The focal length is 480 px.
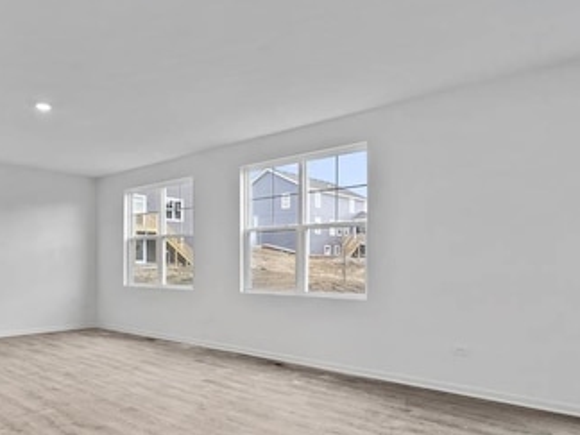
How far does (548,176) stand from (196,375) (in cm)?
350

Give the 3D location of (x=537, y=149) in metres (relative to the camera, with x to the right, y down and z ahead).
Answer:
(1.88, -0.49, 4.07)

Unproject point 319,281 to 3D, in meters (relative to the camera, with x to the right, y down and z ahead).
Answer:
(0.29, 0.74, 5.33)

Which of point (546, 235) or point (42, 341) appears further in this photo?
point (42, 341)

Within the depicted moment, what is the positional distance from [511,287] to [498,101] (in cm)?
152

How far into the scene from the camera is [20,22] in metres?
3.02

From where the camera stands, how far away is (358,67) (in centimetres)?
395

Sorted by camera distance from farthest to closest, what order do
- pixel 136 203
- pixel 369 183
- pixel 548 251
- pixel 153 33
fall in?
pixel 136 203 → pixel 369 183 → pixel 548 251 → pixel 153 33

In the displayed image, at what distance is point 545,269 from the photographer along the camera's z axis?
392 centimetres

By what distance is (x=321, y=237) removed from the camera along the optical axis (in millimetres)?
5372

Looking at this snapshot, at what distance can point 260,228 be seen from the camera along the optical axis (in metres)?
5.89

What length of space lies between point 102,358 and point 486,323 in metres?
4.03

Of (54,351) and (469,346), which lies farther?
(54,351)

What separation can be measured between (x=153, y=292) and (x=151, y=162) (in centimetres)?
194

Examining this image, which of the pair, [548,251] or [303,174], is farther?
[303,174]

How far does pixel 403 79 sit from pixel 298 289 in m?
2.43

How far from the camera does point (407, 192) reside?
4.70 metres

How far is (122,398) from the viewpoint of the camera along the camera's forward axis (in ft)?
12.3

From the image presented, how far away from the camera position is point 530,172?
4.08 m

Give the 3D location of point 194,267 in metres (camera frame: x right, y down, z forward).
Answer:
(-1.35, 0.71, 6.50)

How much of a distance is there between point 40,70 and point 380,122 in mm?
3060

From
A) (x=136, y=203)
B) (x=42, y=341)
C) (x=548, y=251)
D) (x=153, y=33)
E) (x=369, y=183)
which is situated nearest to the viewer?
(x=153, y=33)

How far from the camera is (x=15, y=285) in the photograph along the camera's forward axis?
6.92m
